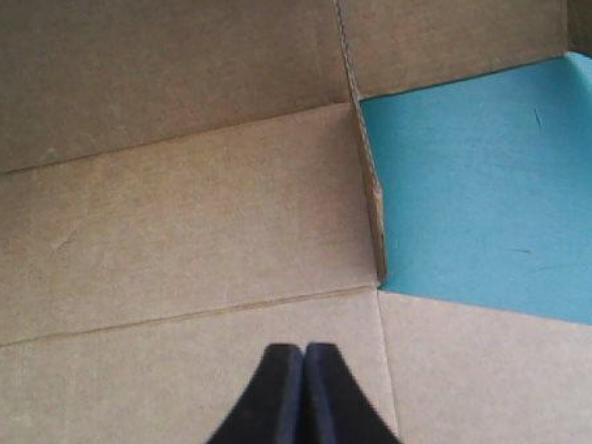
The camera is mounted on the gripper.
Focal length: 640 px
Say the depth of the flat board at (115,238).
337 mm

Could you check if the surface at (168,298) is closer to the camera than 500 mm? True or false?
true

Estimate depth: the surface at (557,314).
271 mm

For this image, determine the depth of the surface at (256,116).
340 mm

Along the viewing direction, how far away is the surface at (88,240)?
341 mm

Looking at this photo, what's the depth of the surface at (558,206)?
285 mm

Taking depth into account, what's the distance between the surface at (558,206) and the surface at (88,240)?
233 mm

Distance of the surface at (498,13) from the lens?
305 mm

